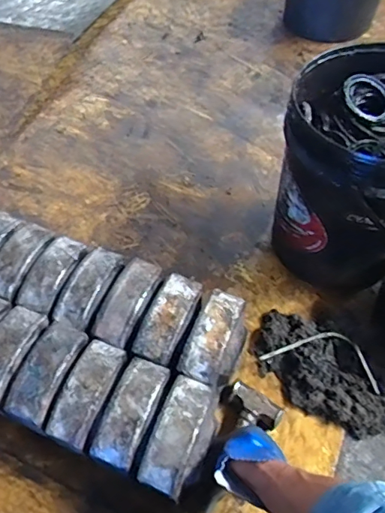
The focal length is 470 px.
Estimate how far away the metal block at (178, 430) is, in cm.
69.0
